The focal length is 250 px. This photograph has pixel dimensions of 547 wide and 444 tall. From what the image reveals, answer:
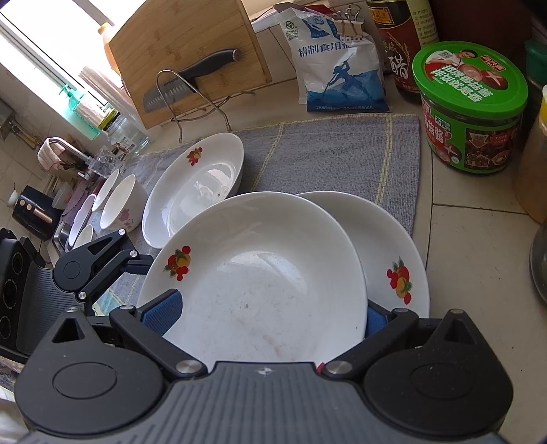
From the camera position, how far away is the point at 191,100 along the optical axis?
0.389m

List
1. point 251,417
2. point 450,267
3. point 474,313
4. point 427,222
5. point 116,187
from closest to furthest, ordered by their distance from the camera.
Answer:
point 251,417
point 474,313
point 450,267
point 427,222
point 116,187

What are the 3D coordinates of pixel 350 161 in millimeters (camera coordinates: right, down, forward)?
(84, -72, 234)

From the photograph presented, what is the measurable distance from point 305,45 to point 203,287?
0.296m

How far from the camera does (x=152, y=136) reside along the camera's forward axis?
1.963 feet

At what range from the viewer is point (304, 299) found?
0.480 feet

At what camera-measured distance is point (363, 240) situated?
169 millimetres

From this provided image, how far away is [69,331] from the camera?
69mm

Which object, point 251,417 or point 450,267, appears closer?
point 251,417

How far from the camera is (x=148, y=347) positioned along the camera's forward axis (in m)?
0.064

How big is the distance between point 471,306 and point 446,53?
20.1 cm

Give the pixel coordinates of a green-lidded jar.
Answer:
(472, 109)

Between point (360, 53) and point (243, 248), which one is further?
point (360, 53)

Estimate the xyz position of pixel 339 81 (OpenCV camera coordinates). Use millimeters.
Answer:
(84, -173, 242)

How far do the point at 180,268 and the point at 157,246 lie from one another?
0.405ft

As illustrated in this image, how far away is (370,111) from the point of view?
249 millimetres

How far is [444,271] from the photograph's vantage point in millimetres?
147

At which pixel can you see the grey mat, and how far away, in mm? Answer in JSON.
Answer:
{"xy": [325, 150], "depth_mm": 257}

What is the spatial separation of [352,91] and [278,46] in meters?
0.188
